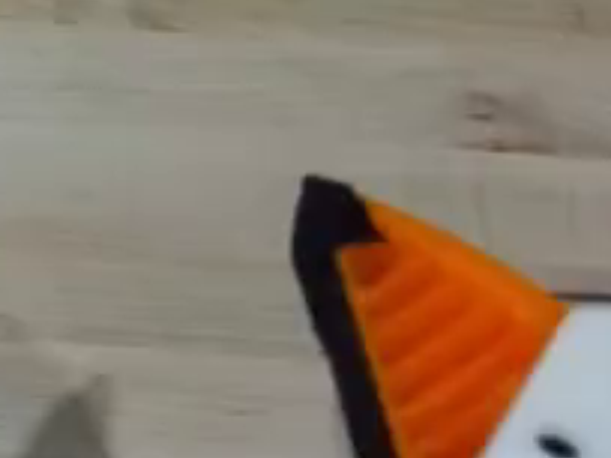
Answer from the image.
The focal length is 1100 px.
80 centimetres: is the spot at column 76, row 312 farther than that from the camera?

no

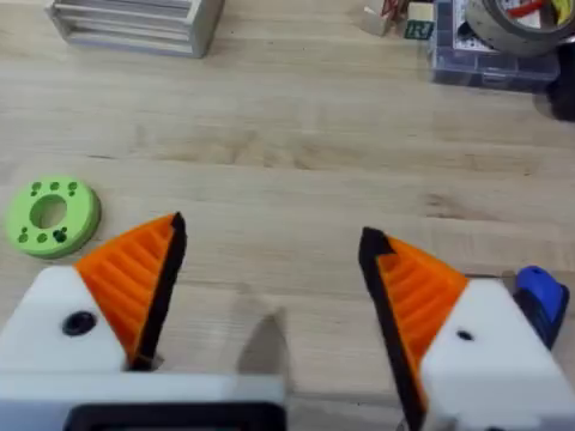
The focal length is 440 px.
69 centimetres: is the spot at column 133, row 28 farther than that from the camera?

no

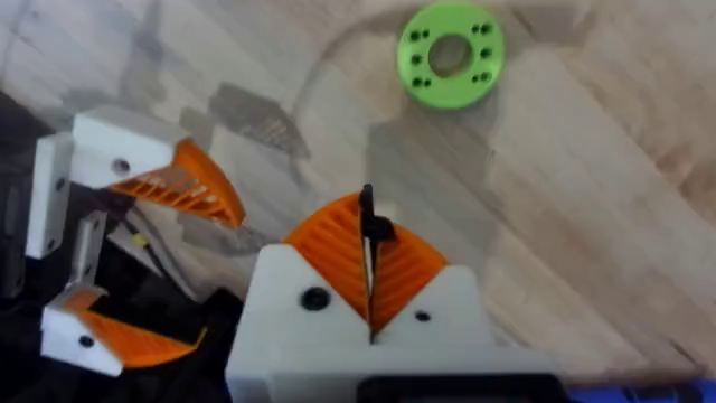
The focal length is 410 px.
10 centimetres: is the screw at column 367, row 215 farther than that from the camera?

yes

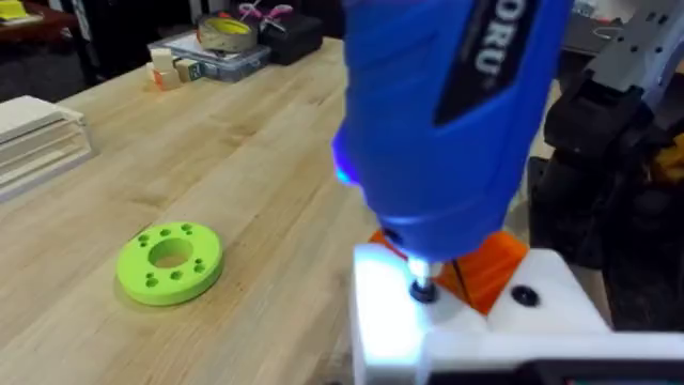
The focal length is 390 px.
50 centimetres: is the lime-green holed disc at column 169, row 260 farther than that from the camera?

no

